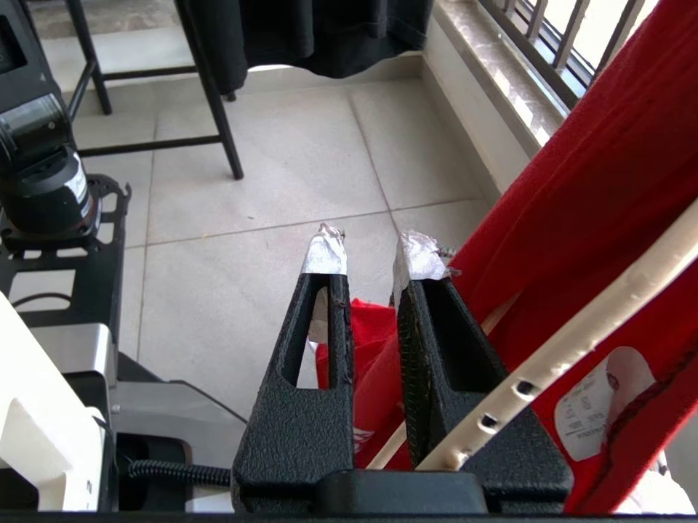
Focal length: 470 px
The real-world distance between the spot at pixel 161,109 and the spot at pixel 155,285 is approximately 0.7 metres.
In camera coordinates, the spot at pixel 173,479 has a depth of 0.6 metres.
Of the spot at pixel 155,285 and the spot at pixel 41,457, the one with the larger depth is the spot at pixel 155,285.
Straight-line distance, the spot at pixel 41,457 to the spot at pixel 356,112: 1.3 metres.
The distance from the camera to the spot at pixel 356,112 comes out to 1.5 metres.
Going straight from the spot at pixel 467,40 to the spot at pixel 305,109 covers 0.5 metres.
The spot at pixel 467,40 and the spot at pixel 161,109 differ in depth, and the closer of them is the spot at pixel 467,40.
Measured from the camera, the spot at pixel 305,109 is 1.5 metres away.
